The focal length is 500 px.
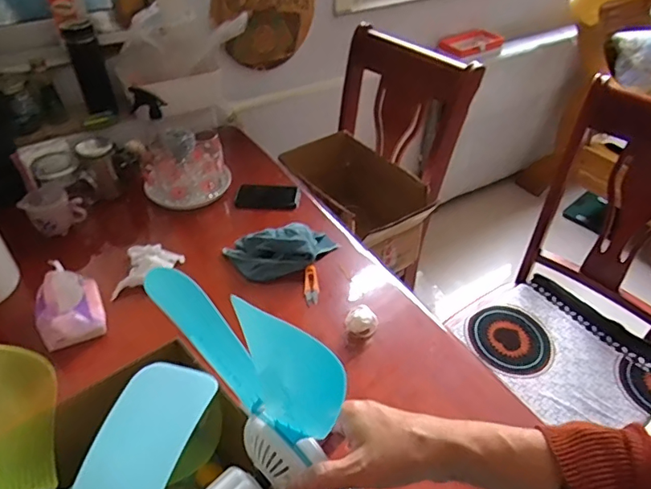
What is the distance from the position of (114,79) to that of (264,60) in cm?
42.7

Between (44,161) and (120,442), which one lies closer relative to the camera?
(120,442)

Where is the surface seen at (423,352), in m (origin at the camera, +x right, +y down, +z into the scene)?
(0.154, 0.171, 0.786)

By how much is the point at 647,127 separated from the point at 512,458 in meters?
0.95

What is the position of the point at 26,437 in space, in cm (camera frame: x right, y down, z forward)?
(-28.6, 18.4, 47.6)

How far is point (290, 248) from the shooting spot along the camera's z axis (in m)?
0.91

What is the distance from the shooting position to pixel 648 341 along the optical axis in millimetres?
1141

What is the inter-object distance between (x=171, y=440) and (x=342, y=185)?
100.4 cm

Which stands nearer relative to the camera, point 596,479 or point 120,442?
point 596,479

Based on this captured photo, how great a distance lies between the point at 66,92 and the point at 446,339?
1.00 metres

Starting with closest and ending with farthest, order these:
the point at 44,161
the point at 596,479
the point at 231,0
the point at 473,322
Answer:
the point at 596,479
the point at 44,161
the point at 473,322
the point at 231,0

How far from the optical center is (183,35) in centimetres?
115.9

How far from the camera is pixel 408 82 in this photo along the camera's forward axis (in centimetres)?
124.7

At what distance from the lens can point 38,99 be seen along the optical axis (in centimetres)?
110.9

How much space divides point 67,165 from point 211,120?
0.42 meters

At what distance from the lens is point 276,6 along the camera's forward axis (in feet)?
4.45

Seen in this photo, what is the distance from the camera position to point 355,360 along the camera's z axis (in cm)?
80.0

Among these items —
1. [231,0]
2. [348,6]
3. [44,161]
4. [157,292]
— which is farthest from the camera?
[348,6]

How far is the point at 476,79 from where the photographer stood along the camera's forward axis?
3.708 feet

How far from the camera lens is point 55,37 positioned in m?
1.16

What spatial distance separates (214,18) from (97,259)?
690 mm

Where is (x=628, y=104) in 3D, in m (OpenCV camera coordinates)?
(0.623, -0.286, 1.023)

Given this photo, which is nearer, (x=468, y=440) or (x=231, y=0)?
(x=468, y=440)
